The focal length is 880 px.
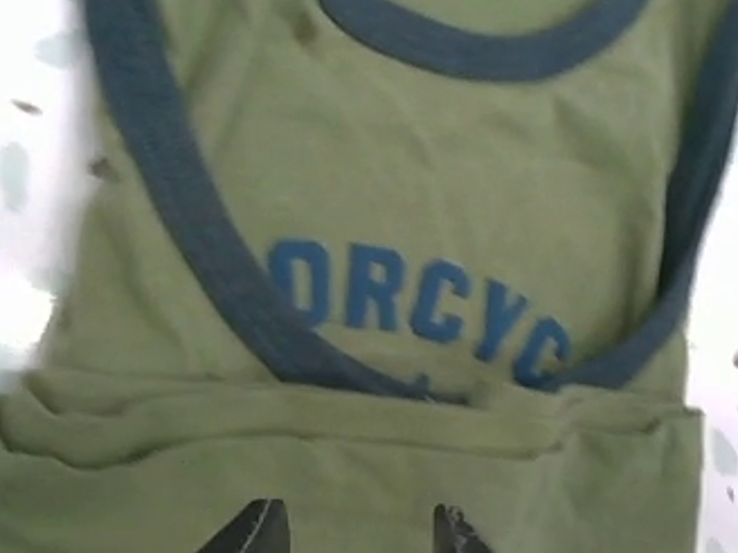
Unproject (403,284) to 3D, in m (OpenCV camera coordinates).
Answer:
(0.011, 0.003, 0.282)

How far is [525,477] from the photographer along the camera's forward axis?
269mm

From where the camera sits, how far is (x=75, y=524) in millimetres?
225

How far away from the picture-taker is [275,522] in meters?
0.129

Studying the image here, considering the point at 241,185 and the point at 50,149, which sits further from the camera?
the point at 241,185

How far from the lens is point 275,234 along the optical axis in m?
0.263

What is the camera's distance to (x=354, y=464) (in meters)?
0.247

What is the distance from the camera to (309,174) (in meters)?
0.270

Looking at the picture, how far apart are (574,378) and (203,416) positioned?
12.6 centimetres

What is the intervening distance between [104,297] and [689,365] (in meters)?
0.226

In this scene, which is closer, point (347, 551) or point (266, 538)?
point (266, 538)

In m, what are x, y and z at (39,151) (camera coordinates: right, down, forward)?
(-0.085, -0.032, 0.235)

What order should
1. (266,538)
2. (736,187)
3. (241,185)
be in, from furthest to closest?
(736,187) → (241,185) → (266,538)

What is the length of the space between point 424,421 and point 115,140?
4.45 inches

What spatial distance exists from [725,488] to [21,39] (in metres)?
0.298

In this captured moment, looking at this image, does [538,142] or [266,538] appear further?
[538,142]

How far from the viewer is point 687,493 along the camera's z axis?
1.010ft

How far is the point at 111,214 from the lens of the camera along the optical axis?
0.230 m

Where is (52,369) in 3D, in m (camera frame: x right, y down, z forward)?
(-0.080, 0.024, 0.224)

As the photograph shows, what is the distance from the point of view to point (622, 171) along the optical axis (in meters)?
0.330

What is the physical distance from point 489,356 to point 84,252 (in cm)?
13.4

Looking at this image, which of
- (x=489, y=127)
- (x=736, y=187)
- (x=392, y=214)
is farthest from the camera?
(x=736, y=187)

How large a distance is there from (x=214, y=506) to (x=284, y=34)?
13.9cm
